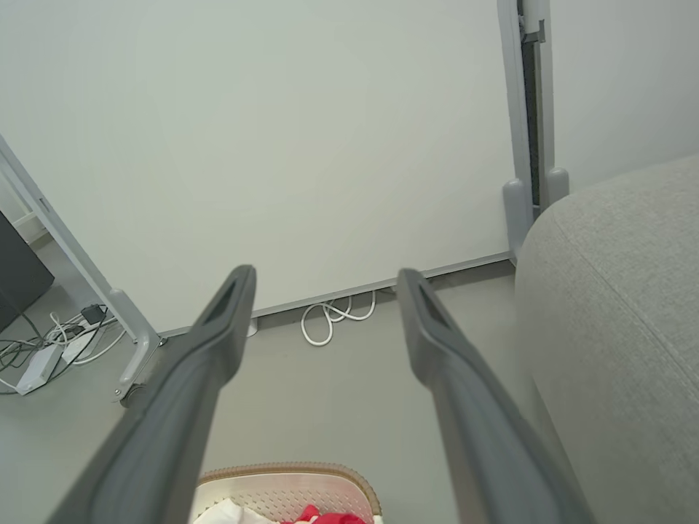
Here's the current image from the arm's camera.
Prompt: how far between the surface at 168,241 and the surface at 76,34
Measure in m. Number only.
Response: 0.420

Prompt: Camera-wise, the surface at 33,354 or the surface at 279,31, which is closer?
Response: surface at 279,31

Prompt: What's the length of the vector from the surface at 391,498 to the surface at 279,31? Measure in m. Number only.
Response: 0.758

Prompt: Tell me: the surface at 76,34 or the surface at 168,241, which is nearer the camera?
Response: surface at 76,34

